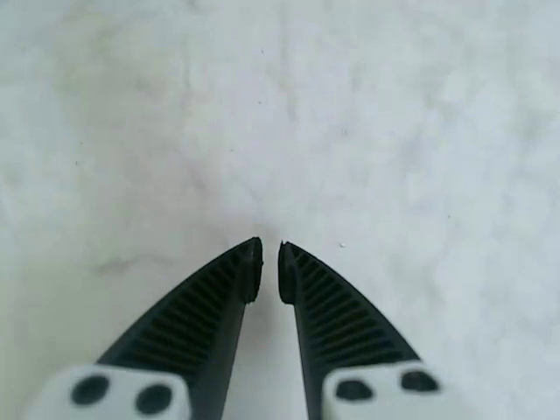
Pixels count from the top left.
1. What is the distance between the camera and the spot at pixel (537, 17)? I need it in centimeters. Answer in a sentence.
That's 15.7 cm.
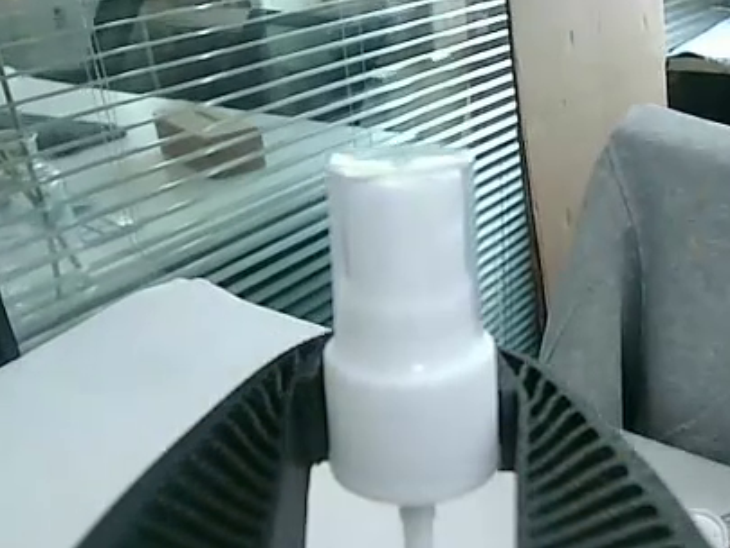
2. What is the distance between the camera and the spot at pixel (404, 348)? I need it in centimeters. Answer in a sentence.
That's 11.9 cm.
